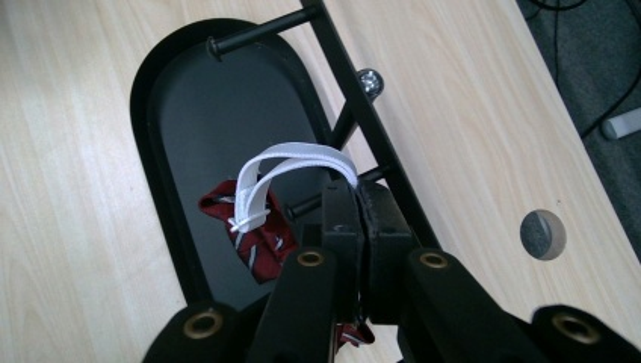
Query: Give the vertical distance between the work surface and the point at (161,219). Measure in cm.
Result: Its height is 0.0 centimeters.
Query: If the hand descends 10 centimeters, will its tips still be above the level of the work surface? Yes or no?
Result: Yes.
